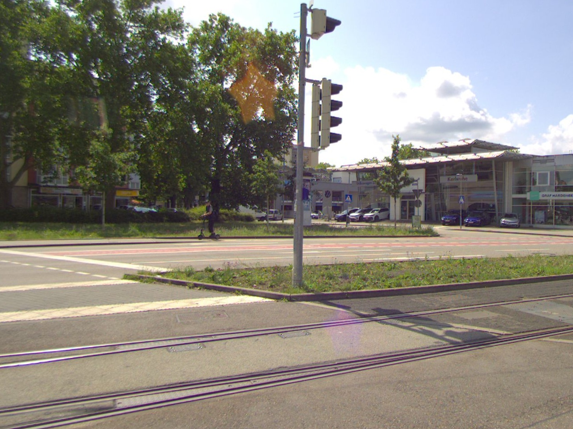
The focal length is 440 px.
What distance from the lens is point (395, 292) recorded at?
7.46 meters

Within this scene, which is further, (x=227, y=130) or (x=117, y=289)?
(x=227, y=130)

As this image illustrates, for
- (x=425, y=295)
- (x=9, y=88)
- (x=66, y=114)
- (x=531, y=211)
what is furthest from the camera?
(x=531, y=211)

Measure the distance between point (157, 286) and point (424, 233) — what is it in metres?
22.9

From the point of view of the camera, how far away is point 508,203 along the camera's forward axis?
47.1 meters

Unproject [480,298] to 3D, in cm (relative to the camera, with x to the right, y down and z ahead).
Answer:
(334, 139, 740)

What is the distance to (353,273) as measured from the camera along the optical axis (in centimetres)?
902

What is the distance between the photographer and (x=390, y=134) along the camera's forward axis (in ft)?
103

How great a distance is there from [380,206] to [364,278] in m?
50.2

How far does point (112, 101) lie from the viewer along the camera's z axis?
3178 centimetres

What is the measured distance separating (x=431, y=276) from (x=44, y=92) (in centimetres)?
2923

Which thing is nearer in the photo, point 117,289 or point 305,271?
point 117,289

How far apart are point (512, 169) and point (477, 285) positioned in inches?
1768

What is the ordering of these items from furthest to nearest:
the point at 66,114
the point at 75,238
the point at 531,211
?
1. the point at 531,211
2. the point at 66,114
3. the point at 75,238

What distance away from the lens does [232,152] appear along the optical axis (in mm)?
44458

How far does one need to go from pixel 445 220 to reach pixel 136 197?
5160cm

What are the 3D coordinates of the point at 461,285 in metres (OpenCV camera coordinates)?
(3.27, 1.27, 8.04)

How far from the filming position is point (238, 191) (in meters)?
41.1

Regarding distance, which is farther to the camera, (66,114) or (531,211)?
(531,211)

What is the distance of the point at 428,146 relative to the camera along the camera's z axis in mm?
60410

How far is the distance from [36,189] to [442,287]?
55660 mm

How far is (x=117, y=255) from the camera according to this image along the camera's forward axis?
14380 mm

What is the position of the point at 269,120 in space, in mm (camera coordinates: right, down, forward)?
(-1332, -7672, 37428)
